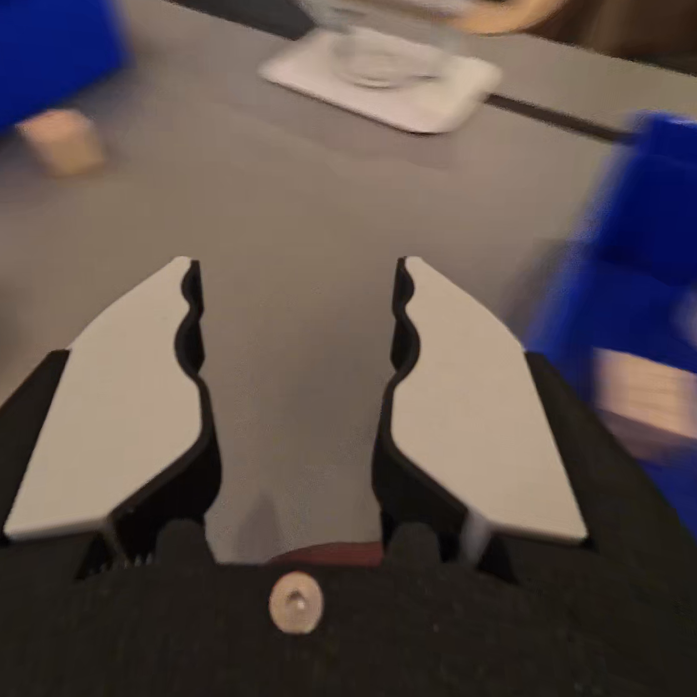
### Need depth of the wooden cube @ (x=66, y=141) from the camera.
35.8 centimetres

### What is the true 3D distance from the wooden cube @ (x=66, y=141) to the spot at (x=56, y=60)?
13.8 centimetres

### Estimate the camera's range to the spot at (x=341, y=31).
49.1 centimetres

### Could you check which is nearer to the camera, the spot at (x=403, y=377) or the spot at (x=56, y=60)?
the spot at (x=403, y=377)

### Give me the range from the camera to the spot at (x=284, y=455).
26.9 centimetres

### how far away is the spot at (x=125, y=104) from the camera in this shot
44.1 centimetres

